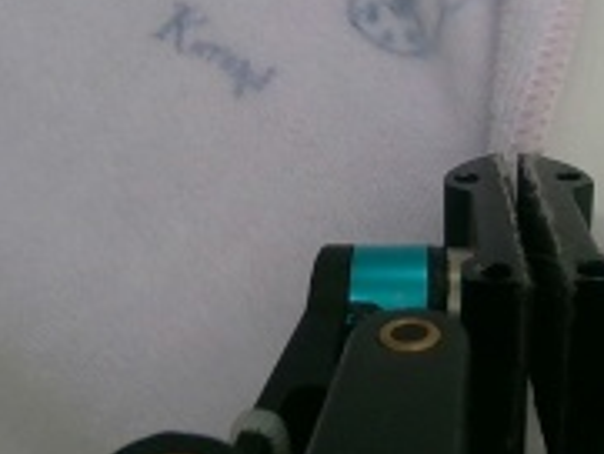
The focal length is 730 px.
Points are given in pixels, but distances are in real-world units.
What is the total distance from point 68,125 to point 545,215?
3.82 inches

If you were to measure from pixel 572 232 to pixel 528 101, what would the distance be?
0.120 ft

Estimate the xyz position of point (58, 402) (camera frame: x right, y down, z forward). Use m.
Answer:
(-0.033, 0.024, 0.109)

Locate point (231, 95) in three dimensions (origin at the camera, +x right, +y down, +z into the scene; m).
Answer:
(-0.012, -0.025, 0.139)

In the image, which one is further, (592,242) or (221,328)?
(221,328)

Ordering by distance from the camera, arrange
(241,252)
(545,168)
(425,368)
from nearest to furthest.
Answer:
(425,368), (545,168), (241,252)

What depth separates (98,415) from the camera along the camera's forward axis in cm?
10.8

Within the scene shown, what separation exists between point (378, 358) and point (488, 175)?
0.037 m

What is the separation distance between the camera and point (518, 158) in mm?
99

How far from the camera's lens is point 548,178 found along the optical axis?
9.0 centimetres

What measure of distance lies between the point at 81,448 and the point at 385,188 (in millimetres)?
55

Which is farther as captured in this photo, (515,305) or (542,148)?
(542,148)

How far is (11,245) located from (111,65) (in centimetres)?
4.0

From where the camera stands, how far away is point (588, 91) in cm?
11.1

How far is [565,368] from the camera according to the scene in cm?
7.4

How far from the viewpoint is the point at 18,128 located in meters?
0.148

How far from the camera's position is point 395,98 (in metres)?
0.130

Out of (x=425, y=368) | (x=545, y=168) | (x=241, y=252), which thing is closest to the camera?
(x=425, y=368)

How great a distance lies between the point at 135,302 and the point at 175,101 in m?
0.038

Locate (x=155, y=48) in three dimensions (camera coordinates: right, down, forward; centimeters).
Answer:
(-2.8, -3.5, 14.7)

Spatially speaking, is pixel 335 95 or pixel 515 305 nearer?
pixel 515 305

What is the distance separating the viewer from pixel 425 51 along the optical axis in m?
0.132

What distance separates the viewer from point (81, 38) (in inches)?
5.99
